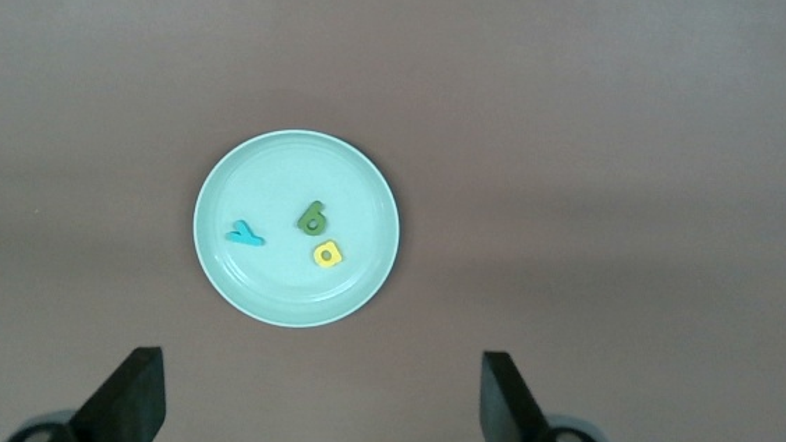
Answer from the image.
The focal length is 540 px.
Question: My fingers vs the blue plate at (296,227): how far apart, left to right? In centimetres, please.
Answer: left: 5.3 cm

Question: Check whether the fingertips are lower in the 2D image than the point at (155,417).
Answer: no

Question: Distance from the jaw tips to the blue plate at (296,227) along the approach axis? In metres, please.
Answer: roughly 0.375 m

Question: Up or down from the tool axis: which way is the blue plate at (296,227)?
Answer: down

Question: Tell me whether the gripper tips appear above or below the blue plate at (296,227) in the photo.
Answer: below

